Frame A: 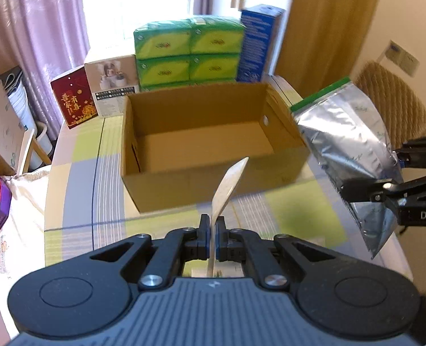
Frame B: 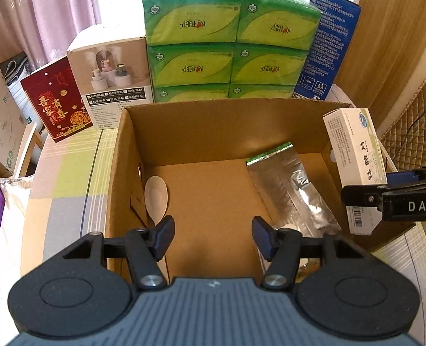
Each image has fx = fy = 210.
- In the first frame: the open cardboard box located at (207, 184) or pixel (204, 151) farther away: pixel (204, 151)
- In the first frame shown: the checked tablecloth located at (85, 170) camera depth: 43 cm
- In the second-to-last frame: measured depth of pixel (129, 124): 37 cm
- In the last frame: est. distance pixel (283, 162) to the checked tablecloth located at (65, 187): 37 cm
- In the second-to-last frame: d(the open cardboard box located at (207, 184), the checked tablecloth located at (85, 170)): 30 cm
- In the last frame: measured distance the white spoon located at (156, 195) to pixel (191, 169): 8 cm
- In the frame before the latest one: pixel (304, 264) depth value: 7 cm
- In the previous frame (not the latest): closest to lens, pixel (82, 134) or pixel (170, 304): pixel (170, 304)
